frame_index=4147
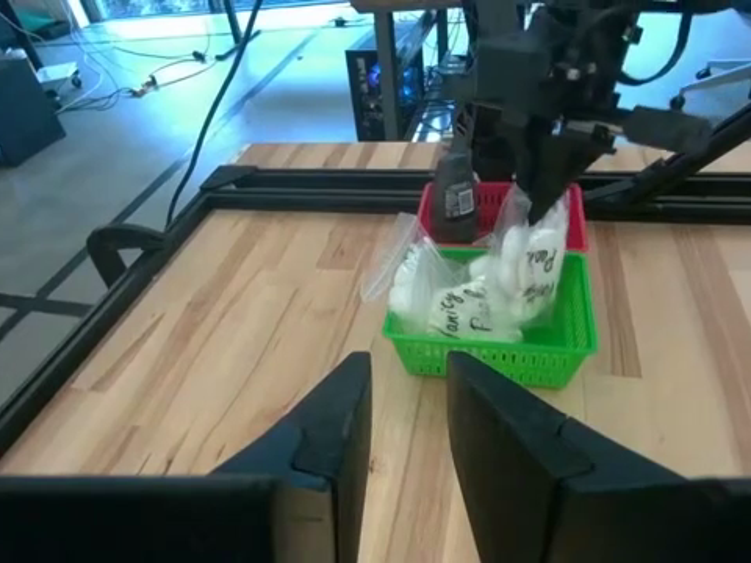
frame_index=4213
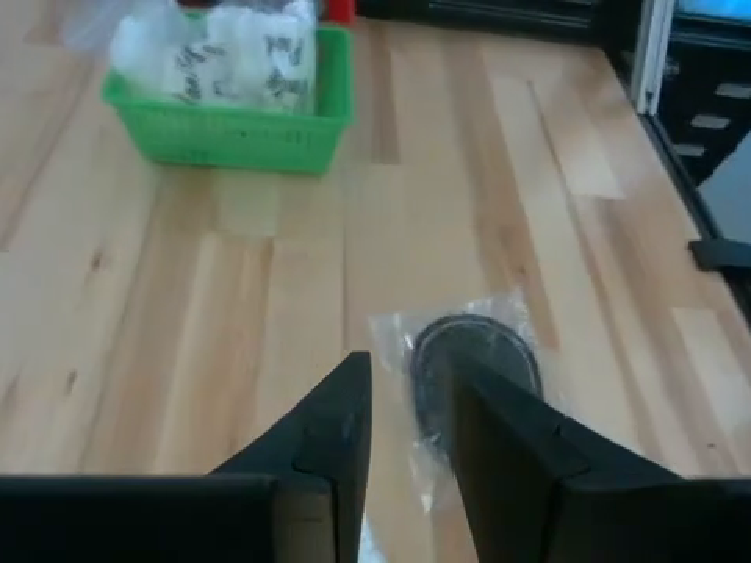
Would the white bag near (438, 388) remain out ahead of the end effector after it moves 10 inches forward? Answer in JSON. {"value": false}
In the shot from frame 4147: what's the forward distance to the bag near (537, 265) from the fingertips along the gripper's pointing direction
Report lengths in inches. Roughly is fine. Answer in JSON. {"value_in": 10}
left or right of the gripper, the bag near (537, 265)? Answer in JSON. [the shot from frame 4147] {"value": "right"}
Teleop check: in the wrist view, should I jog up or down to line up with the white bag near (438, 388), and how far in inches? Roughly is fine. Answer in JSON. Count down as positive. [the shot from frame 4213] {"down_in": 4}
